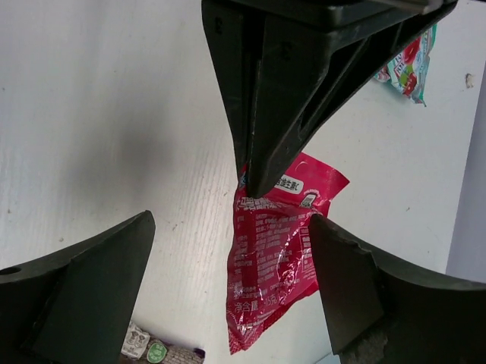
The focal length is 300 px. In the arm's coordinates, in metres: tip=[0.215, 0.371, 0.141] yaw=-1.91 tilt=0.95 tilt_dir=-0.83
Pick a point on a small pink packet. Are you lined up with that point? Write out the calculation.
Small pink packet: at (274, 250)
Going straight down, the gripper lands at: (230, 219)
Gap right in the image ≈ 0.016 m
Gap up in the image ≈ -0.015 m
Image right, in the arm's axes = (cos(yaw), sin(yaw)) = (cos(-1.91), sin(-1.91)) = (-0.333, -0.943)
Image up, in the arm's axes = (-sin(yaw), cos(yaw)) = (0.943, -0.333)
Move = gap right * image right + gap up * image up = 0.016 * (-0.333, -0.943) + (-0.015) * (0.943, -0.333) = (-0.019, -0.010) m
Target = tip + move = (0.215, 0.371) + (-0.019, -0.010) = (0.196, 0.361) m
Distance to move = sqrt((-0.019)^2 + (-0.010)^2) = 0.021 m
Lined up (within 0.02 m)? 0.021 >= 0.02, so no
